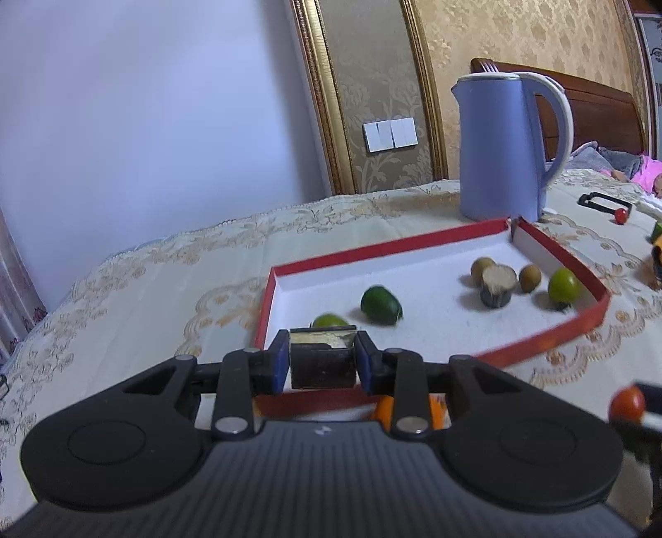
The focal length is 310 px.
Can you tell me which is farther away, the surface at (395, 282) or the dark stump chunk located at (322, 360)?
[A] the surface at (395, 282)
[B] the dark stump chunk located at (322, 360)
A

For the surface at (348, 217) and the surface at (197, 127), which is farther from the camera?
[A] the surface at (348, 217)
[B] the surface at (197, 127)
B

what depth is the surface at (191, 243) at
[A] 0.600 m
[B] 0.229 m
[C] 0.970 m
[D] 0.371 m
A

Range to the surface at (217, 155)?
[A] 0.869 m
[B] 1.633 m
A

